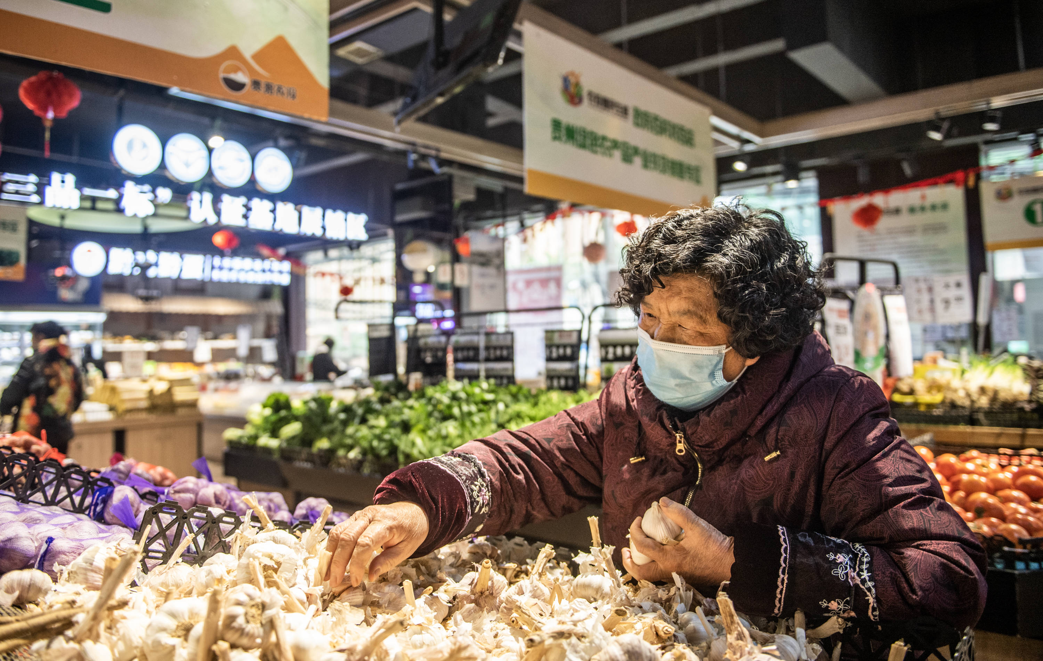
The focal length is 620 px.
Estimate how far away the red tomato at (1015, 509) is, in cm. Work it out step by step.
Edges: (1003, 520), (1032, 512)
Actual span ≈ 9.4 cm
Apparent span = √((1032 - 1003)² + (520 - 512)²) = 30 px
Depth = focal length × actual span / apparent span = 620 × 9.4 / 30 = 194.3 cm
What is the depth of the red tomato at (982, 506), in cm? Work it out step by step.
Edges: (963, 507), (1004, 511)
Actual span ≈ 13.4 cm
Apparent span = √((1004 - 963)² + (511 - 507)²) = 41 px
Depth = focal length × actual span / apparent span = 620 × 13.4 / 41 = 202.6 cm
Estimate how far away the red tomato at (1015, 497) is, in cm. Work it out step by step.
Edges: (994, 494), (1030, 499)
Actual span ≈ 12.4 cm
Apparent span = √((1030 - 994)² + (499 - 494)²) = 36 px
Depth = focal length × actual span / apparent span = 620 × 12.4 / 36 = 213.6 cm
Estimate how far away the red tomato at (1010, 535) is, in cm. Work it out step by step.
Edges: (1001, 523), (1027, 538)
Actual span ≈ 8.5 cm
Apparent span = √((1027 - 1001)² + (538 - 523)²) = 30 px
Depth = focal length × actual span / apparent span = 620 × 8.5 / 30 = 175.7 cm
